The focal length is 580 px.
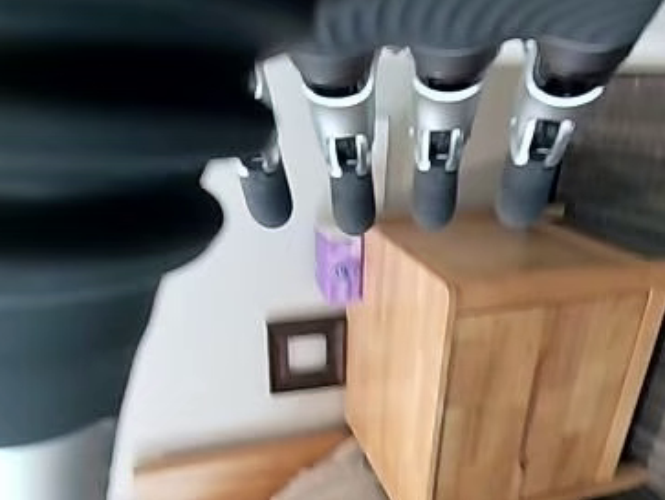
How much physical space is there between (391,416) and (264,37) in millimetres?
807

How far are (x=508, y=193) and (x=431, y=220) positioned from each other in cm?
3.3

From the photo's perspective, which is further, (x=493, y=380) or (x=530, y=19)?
(x=493, y=380)

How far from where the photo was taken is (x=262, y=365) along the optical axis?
100.9cm

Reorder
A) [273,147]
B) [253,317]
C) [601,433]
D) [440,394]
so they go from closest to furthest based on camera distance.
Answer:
[273,147] < [440,394] < [601,433] < [253,317]

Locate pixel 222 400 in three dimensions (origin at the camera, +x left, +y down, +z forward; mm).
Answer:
(196, 271, 1010)

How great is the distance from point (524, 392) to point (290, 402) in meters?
0.47

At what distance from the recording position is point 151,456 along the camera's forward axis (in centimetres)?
100.9

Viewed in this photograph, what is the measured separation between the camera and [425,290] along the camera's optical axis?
2.286ft

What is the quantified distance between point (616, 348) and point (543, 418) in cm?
13.3

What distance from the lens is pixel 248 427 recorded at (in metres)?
1.04

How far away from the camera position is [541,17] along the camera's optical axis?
0.08 m

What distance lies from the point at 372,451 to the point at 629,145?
61.5 centimetres

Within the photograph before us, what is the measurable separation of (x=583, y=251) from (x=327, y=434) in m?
0.56

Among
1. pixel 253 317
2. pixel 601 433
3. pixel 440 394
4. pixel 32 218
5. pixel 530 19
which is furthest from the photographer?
pixel 253 317

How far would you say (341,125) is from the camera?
15.3cm

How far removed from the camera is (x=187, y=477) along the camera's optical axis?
38.70 inches

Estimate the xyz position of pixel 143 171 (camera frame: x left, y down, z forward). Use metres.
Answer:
(0.020, -0.008, 0.062)

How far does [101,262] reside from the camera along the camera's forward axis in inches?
2.46

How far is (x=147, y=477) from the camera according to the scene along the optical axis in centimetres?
96.7

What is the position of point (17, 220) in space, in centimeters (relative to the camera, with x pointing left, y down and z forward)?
(3.1, -0.3, 5.8)

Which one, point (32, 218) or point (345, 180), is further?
point (345, 180)
